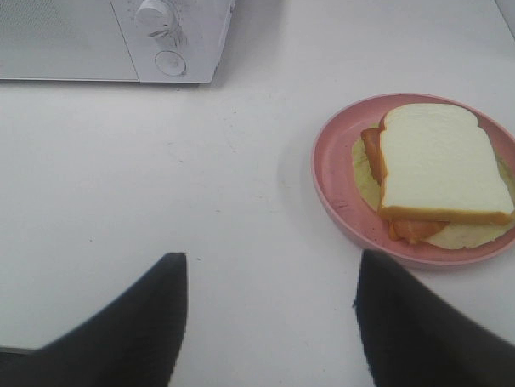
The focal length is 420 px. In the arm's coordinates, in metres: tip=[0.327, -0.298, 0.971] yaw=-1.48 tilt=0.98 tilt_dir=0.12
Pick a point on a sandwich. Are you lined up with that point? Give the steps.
Sandwich: pixel (438, 166)
Going straight down, the gripper lands: below the image
Error right in the image: about 0.145 m
Error up in the image: about 0.178 m
Image right, in the arm's axes = (cos(yaw), sin(yaw)) = (cos(-1.48), sin(-1.48)) = (0.091, -0.996)
Image up, in the arm's axes = (-sin(yaw), cos(yaw)) = (0.996, 0.091)
Move = error right * image right + error up * image up = 0.145 * (0.091, -0.996) + 0.178 * (0.996, 0.091) = (0.190, -0.128) m
New position = tip + move = (0.327, -0.298) + (0.190, -0.128) = (0.517, -0.426) m
Distance to move = sqrt(0.190^2 + (-0.128)^2) = 0.229 m
Lined up (within 0.02 m)? 0.229 >= 0.02, so no
